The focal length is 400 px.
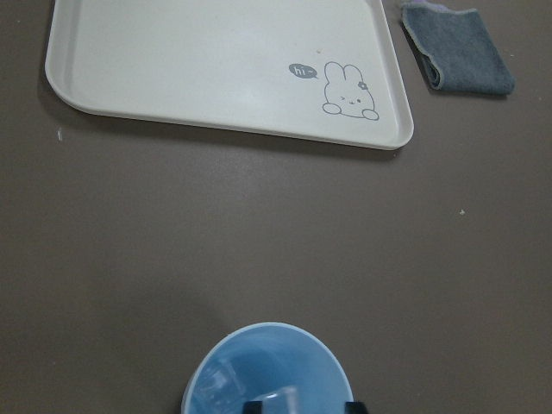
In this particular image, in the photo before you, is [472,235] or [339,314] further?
[472,235]

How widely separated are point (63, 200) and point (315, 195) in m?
0.181

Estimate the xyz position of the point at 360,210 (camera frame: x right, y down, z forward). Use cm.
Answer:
(7.0, 0.1, 33.5)

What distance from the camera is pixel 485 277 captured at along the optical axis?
35.5 cm

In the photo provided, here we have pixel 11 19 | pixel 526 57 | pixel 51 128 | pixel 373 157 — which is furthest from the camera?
pixel 526 57

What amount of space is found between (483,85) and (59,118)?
1.402ft

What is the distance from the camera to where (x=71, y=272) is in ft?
0.787

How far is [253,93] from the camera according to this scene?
34.0 cm

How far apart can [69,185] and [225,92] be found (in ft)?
0.464

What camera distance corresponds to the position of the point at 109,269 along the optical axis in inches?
9.77

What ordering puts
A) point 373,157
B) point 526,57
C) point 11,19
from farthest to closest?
point 526,57, point 373,157, point 11,19

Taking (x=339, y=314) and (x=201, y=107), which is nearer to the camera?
(x=339, y=314)

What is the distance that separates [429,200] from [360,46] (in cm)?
17.6

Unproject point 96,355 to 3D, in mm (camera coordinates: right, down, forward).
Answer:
(-102, 83, 228)

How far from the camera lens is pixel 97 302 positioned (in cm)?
23.8

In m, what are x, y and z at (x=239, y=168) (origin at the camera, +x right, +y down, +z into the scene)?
(-0.028, -0.031, 0.309)

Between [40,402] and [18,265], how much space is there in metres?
0.077

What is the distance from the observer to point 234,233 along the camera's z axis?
286 mm

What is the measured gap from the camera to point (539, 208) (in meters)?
0.419

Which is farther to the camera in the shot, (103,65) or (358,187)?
(358,187)

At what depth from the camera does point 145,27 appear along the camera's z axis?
1.072 feet

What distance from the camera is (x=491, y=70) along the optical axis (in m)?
0.469

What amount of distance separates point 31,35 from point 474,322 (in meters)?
0.408
